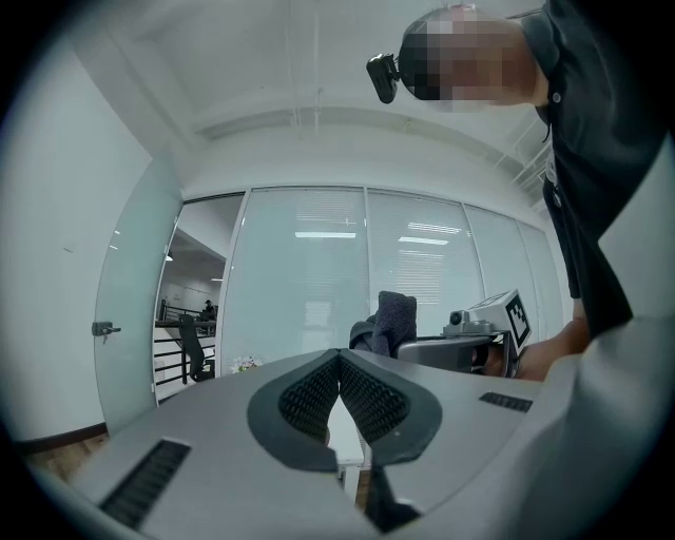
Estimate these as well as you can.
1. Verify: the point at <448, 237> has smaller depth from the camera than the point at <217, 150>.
yes
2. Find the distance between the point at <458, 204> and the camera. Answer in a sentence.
I'd say 1.33 metres.
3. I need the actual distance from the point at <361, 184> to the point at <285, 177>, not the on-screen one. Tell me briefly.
~0.72 metres
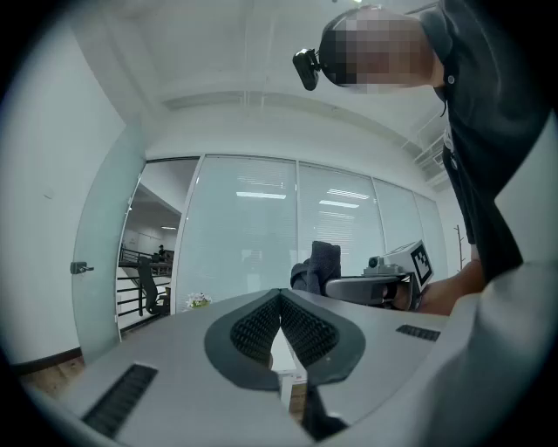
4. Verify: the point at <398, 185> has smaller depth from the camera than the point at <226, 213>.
no
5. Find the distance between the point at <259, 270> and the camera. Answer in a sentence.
I'd say 1.08 metres.
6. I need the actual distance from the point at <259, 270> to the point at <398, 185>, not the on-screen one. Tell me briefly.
~2.27 metres
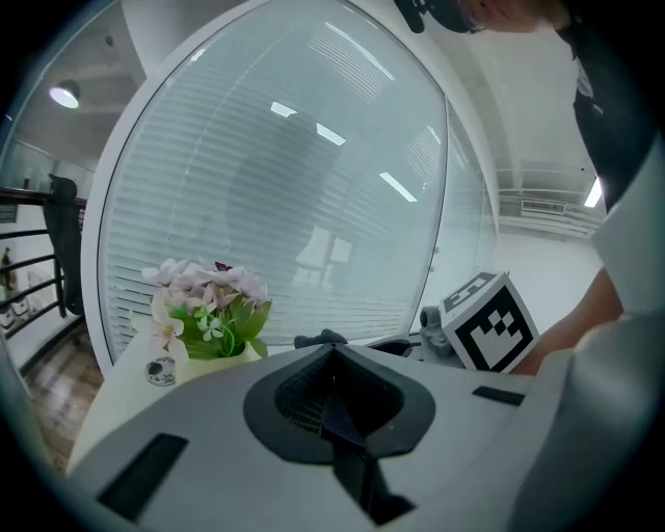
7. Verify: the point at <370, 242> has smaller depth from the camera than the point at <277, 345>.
no
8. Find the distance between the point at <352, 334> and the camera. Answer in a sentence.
I'd say 0.51 metres.
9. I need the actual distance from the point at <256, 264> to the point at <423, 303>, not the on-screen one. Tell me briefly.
~0.75 metres
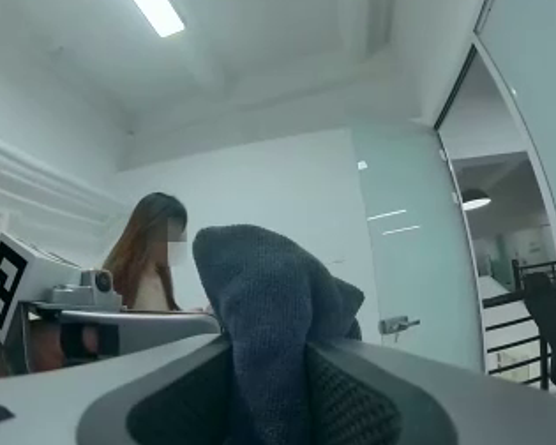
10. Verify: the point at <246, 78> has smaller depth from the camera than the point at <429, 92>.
no
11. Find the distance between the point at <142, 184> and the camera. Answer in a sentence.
I'd say 2.52 metres.
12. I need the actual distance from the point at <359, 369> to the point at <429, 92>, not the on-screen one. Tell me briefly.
~2.24 metres
